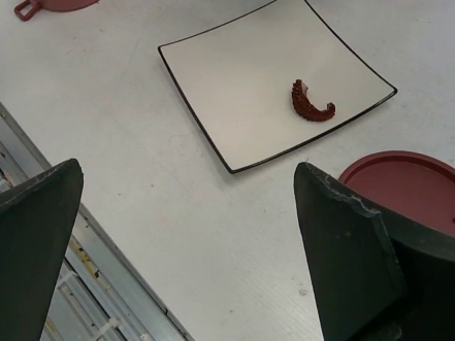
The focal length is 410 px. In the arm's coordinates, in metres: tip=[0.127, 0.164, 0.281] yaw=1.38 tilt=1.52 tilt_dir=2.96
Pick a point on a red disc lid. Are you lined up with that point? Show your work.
Red disc lid: at (415, 184)
Spot straight below the gripper: (233, 317)
Error right in the picture ~ 0.190 m
Error up in the picture ~ 0.119 m
Picture right, in the arm's axes = (cos(yaw), sin(yaw)) = (cos(1.38), sin(1.38)) = (0.190, 0.982)
Picture up, in the arm's axes = (-sin(yaw), cos(yaw)) = (-0.982, 0.190)
Move = error right * picture right + error up * picture up = 0.190 * (0.190, 0.982) + 0.119 * (-0.982, 0.190) = (-0.081, 0.209) m
Goal = tip + move = (0.127, 0.164) + (-0.081, 0.209) = (0.046, 0.373) m
Distance to move = sqrt((-0.081)**2 + 0.209**2) = 0.224 m
Lined up (within 0.02 m)? 0.224 >= 0.02, so no
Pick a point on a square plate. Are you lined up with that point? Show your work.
Square plate: at (234, 71)
Spot straight below the gripper: (233, 317)
Error right in the picture ~ 0.013 m
Error up in the picture ~ 0.285 m
Picture right, in the arm's axes = (cos(yaw), sin(yaw)) = (cos(1.38), sin(1.38)) = (0.190, 0.982)
Picture up, in the arm's axes = (-sin(yaw), cos(yaw)) = (-0.982, 0.190)
Move = error right * picture right + error up * picture up = 0.013 * (0.190, 0.982) + 0.285 * (-0.982, 0.190) = (-0.277, 0.067) m
Goal = tip + move = (0.127, 0.164) + (-0.277, 0.067) = (-0.150, 0.231) m
Distance to move = sqrt((-0.277)**2 + 0.067**2) = 0.285 m
Lined up (within 0.02 m)? 0.285 >= 0.02, so no
